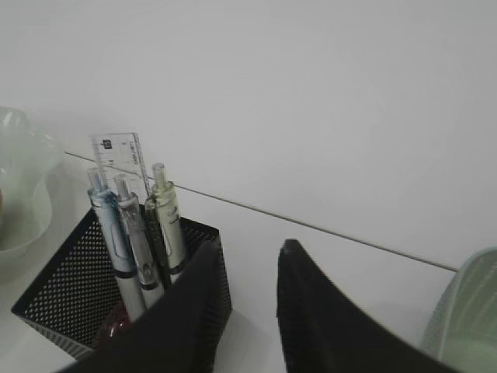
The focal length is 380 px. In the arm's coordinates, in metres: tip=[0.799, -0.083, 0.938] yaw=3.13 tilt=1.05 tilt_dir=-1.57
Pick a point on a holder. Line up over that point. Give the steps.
Holder: pixel (210, 260)
Going straight down, the gripper lands at: (248, 355)
Offset right in the image ≈ -0.010 m
Offset up in the image ≈ -0.011 m (measured in the arm's xy plane; from this camera angle, the point appears above the landing spot)
Image right, in the arm's axes = (cos(yaw), sin(yaw)) = (cos(3.13), sin(3.13)) = (-1.000, 0.012)
Image up, in the arm's axes = (-sin(yaw), cos(yaw)) = (-0.012, -1.000)
Move = offset right × image right + offset up × image up = -0.010 × (-1.000, 0.012) + (-0.011) × (-0.012, -1.000) = (0.010, 0.011) m
New position = tip + move = (0.799, -0.083) + (0.010, 0.011) = (0.809, -0.072) m
Length of the move = √(0.010² + 0.011²) = 0.015 m
Already lined up (within 0.02 m)? 0.015 < 0.02, so yes
